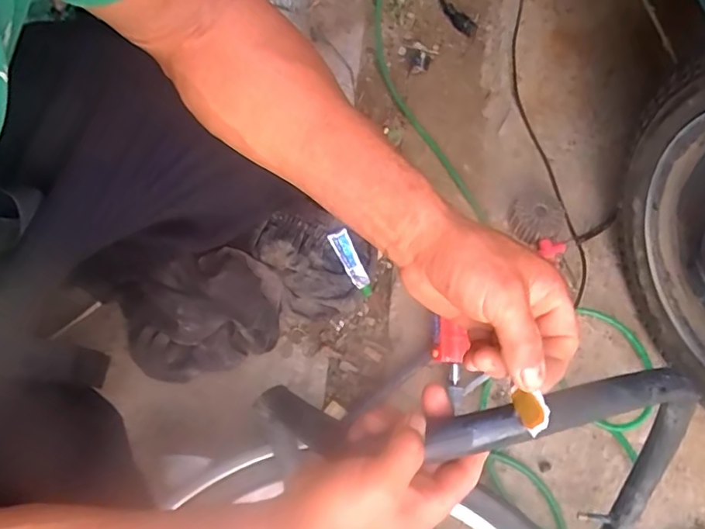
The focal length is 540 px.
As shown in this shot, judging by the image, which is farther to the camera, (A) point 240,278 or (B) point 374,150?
(A) point 240,278

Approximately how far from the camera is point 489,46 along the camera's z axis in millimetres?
931

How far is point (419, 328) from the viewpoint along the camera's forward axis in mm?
747

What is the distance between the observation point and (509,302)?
1.038 ft

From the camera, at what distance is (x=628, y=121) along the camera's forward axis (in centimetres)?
83.5

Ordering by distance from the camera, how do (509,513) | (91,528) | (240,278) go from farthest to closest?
1. (240,278)
2. (509,513)
3. (91,528)

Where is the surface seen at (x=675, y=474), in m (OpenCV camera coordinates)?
(0.404, 0.262, 0.677)

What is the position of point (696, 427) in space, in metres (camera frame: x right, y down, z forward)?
(0.444, 0.210, 0.699)

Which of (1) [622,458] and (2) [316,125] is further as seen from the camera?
(1) [622,458]

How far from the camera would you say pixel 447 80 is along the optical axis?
917 millimetres

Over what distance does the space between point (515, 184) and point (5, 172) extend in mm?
660

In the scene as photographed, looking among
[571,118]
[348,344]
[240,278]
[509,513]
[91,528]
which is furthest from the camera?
[571,118]

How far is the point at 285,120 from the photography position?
0.38 metres

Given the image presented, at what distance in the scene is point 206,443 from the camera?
70.6 centimetres

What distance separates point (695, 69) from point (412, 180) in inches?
15.13

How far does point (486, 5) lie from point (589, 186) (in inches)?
15.32

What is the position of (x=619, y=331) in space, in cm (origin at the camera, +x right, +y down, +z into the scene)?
(36.1, 9.1, 73.3)

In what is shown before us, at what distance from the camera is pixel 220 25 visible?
0.37 meters

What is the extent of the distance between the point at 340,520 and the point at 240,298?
1.271ft

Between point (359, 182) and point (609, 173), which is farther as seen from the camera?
point (609, 173)

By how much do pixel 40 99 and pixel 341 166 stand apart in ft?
0.80

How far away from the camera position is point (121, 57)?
41.6 cm

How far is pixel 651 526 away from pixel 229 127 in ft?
2.18
